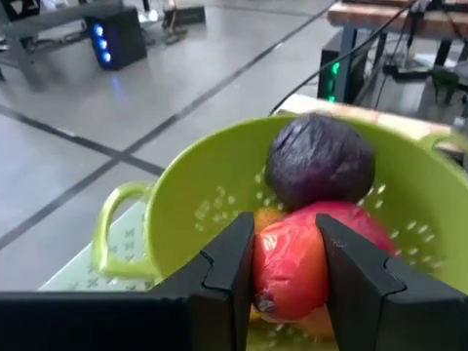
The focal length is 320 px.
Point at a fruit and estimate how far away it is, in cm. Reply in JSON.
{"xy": [319, 170], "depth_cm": 15.8}
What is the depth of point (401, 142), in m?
0.184
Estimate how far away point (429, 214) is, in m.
0.168
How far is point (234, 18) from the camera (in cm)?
472.3
